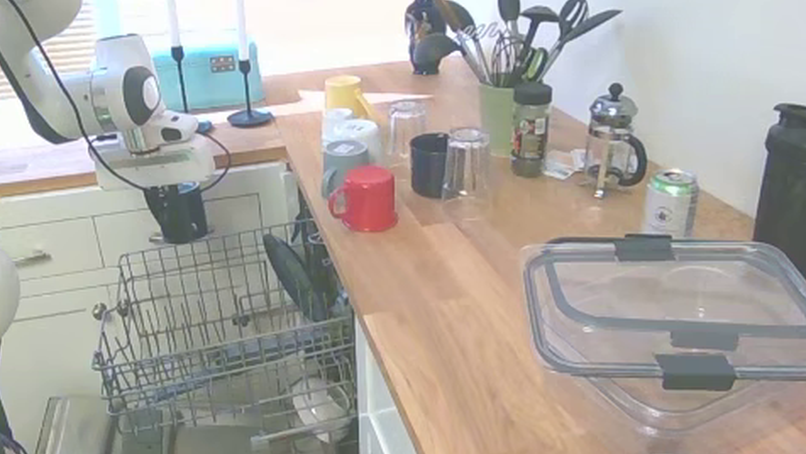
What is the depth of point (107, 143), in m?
1.112
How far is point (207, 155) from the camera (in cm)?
110.3
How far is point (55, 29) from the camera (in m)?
0.788
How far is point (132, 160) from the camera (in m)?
1.106
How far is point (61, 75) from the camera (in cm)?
96.6
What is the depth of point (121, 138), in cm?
106.6
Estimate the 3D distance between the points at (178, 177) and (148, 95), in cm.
17.7
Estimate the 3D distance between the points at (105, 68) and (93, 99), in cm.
5.2
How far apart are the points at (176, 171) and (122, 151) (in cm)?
9.5
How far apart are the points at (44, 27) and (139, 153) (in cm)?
33.3
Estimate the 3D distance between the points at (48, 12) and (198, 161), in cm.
38.1
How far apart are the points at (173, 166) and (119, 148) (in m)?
0.095
